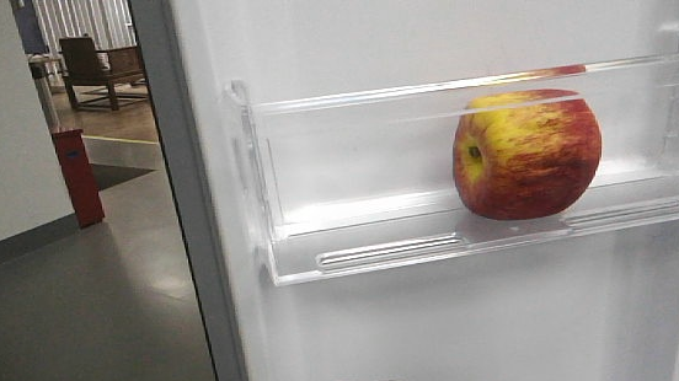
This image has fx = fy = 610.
The answer for where the apple is vertically in the image relative to the fridge near (563, 347) is up.
Judged by distance to the camera, the apple versus the fridge near (563, 347) is closer.
In order to be centred horizontally, the apple would have to be shifted to the left.
